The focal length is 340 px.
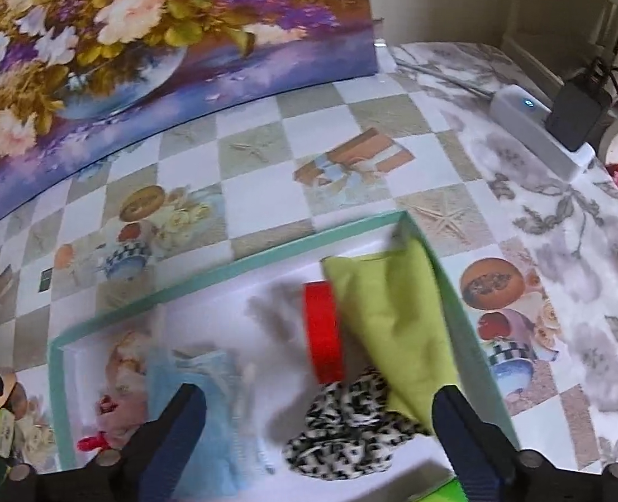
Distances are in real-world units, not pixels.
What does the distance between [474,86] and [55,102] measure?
0.469 meters

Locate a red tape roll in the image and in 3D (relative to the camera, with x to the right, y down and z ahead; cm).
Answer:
(324, 342), at (0.8, 4.5, 16.4)

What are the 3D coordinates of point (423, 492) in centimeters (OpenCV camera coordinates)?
(6.5, 13.3, 14.9)

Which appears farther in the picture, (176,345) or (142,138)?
(142,138)

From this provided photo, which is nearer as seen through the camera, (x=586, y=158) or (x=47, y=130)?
(x=586, y=158)

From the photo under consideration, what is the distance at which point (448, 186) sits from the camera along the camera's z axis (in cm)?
26.5

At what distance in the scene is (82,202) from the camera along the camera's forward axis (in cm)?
31.9

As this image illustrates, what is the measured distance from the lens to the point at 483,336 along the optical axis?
20.3 centimetres

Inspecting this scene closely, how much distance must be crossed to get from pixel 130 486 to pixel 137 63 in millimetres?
371

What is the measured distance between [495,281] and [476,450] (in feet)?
0.599

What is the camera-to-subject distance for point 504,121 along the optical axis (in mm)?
291

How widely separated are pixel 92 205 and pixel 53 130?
119mm

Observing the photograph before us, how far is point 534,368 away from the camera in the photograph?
0.186 m

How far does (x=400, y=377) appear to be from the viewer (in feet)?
0.502

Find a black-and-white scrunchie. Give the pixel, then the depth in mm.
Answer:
[343, 437], 159 mm

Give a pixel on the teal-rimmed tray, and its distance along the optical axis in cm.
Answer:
(220, 269), 22.1 cm

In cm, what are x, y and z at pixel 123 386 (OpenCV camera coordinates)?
(-11.6, 8.0, 17.9)

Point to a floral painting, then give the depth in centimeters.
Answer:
[131, 29], 26.3 centimeters

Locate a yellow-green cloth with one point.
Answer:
(394, 331)

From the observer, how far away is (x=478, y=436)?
69 mm

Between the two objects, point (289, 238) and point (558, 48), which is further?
point (558, 48)

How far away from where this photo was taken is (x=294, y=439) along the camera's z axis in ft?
0.536

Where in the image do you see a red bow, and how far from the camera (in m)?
[98, 440], 0.179 m
